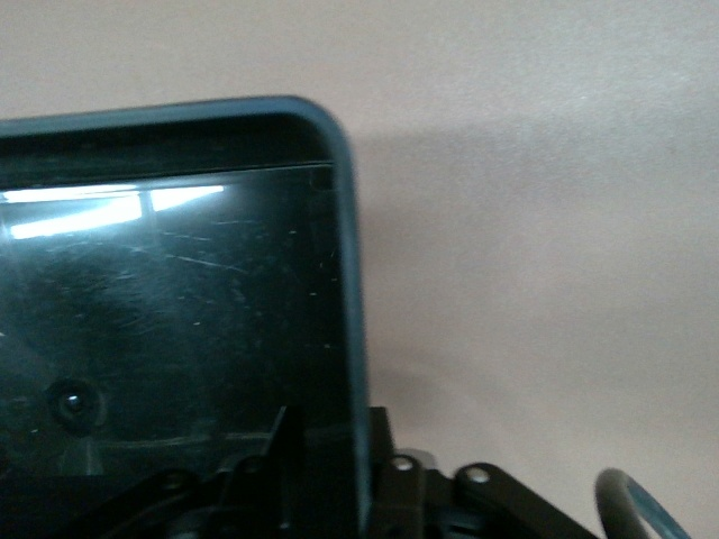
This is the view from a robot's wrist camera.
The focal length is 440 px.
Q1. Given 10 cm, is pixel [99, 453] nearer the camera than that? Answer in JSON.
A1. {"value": false}

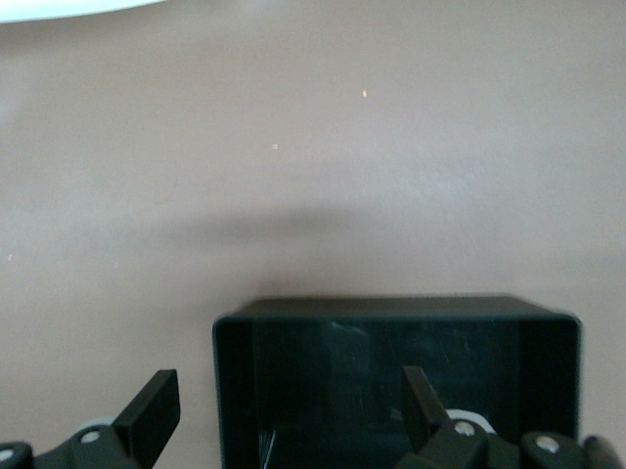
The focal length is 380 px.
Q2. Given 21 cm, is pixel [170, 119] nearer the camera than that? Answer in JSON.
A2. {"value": false}

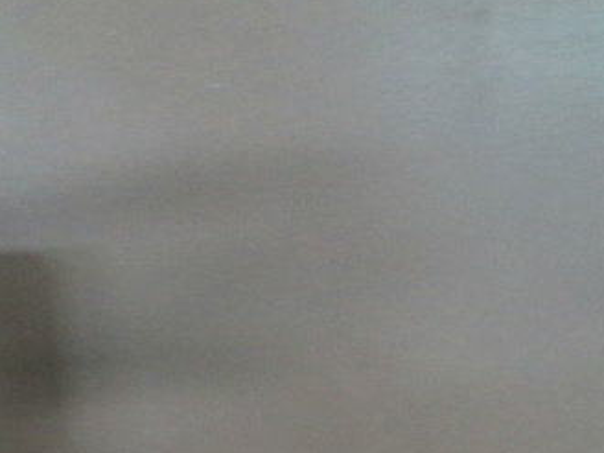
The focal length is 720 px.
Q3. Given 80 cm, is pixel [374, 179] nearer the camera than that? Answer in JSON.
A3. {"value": true}

